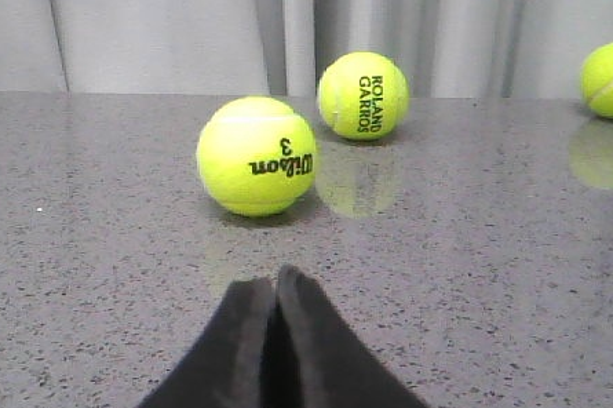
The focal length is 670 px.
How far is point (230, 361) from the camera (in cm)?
8.7
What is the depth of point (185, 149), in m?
0.504
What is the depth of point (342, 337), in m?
0.095
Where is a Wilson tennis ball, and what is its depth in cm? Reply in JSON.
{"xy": [258, 149], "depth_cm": 35.6}
